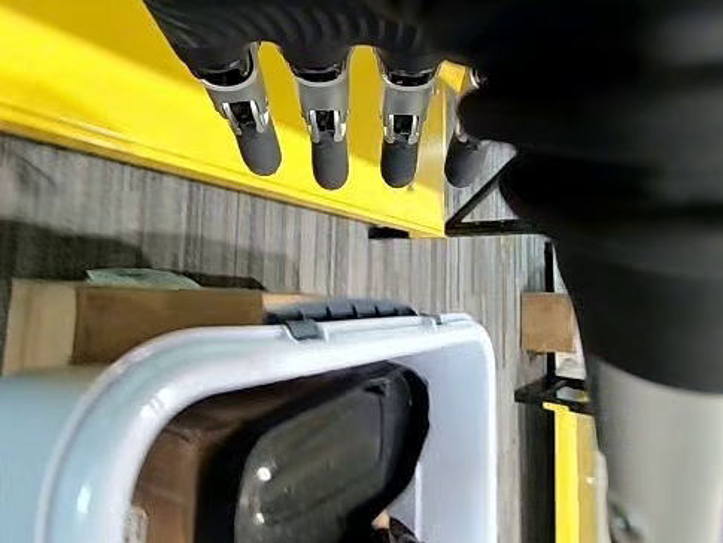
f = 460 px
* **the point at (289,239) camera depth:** 83.4 centimeters.
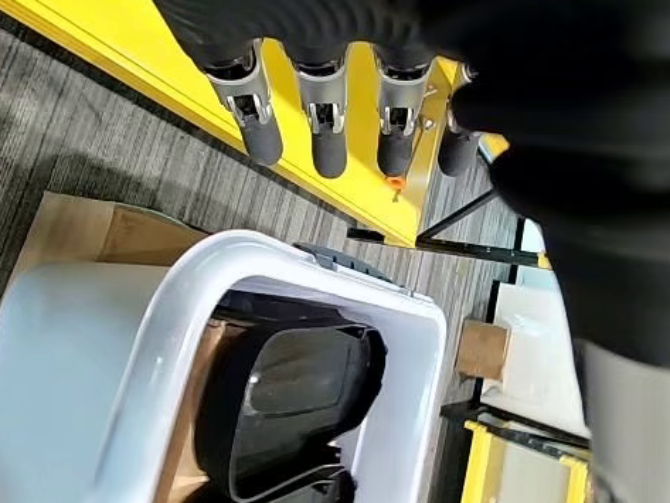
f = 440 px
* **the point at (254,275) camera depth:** 24.1 centimeters.
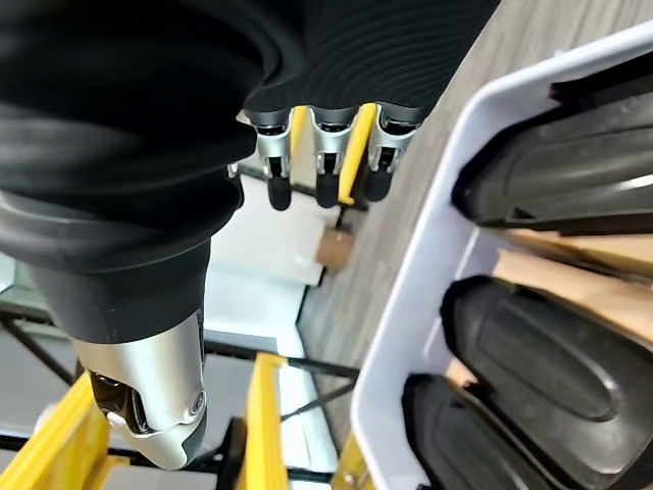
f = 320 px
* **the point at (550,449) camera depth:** 28.4 centimeters.
